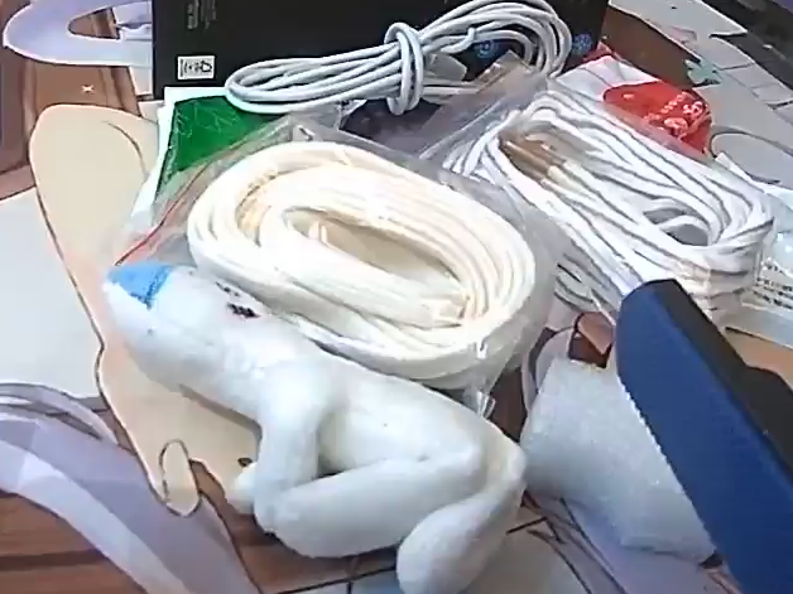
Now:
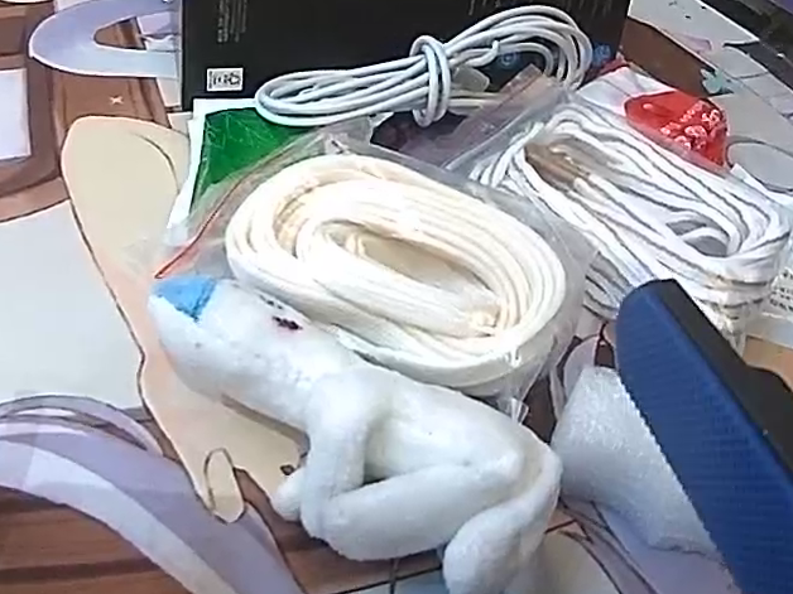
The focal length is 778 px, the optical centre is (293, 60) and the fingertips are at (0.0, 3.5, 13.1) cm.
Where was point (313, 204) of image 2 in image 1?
[277, 192]
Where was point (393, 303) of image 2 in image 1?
[355, 292]
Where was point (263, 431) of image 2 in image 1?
[221, 423]
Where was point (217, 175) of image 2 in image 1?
[184, 163]
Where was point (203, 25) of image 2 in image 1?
[173, 12]
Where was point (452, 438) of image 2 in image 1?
[408, 431]
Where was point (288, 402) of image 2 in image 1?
[242, 391]
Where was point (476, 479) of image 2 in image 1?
[433, 474]
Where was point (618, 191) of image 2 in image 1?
[594, 179]
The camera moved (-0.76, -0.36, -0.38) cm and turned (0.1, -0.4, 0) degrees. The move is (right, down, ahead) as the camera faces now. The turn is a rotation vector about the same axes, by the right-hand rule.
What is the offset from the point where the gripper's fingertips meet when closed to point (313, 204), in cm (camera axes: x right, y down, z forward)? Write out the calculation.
In image 1: (277, 192)
Lens distortion: small
Corrected for the turn = (277, 192) rotated by (-0.1, 0.4, 0) degrees = (282, 193)
Parallax in x = 282 - 313 = -31 px
Pixels from centre = 282 - 293 = -11 px
Depth = (focal length × move right - pixels from centre × move ahead) / parallax = (778 × (-0.76) - (-11) × (-0.38)) / (-31) = (-591.28 - 4.18) / (-31) = -595.46 / (-31) = 19.2 cm
Right of the camera = (x - centre x) × depth / focal length = (313 - 293) × 19.2 / 778 = 0.5 cm
Down from the camera = (y - centre y) × depth / focal length = (204 - 60) × 19.2 / 778 = 3.6 cm
Offset = (right, down, depth) - fingertips = (0.5, 3.6, 19.2) - (0.0, 3.5, 13.1) = (0.5, 0.1, 6.1) cm
Between the fingers? no
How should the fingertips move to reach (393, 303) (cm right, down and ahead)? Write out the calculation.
In image 1: (355, 292)
Lens distortion: too large to triangulate
Estimated depth ≈ 16.4 cm
Right of the camera ≈ 2.2 cm
Down from the camera ≈ 5.3 cm
Offset = (right, down, depth) - fingertips = (2.2, 5.3, 16.4) - (0.0, 3.5, 13.1) = (2.2, 1.8, 3.3) cm
Between the fingers? no
